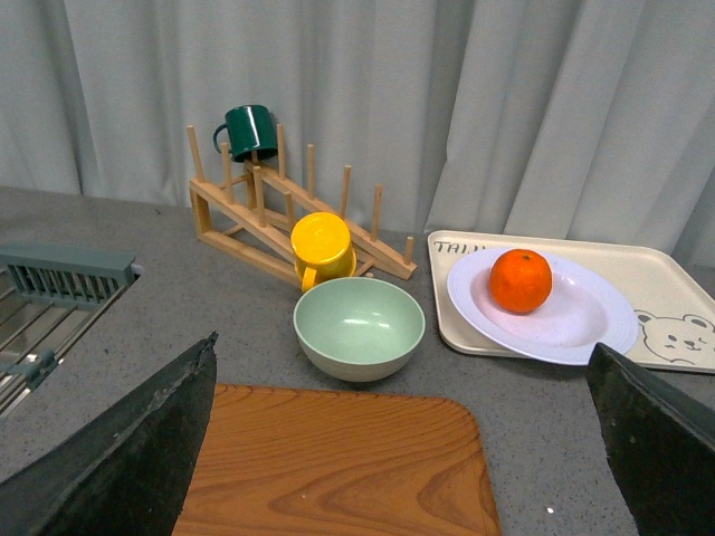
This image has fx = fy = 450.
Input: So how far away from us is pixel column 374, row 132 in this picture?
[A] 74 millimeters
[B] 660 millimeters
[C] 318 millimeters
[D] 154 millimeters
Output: [B]
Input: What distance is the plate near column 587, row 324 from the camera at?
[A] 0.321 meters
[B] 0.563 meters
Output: [B]
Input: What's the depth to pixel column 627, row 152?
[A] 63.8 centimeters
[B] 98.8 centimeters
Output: [A]
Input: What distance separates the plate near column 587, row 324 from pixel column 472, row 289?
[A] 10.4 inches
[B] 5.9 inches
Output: [B]
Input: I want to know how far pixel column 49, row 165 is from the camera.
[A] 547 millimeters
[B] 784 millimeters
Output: [B]
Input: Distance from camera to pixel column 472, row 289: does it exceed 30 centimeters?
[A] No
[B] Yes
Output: [B]
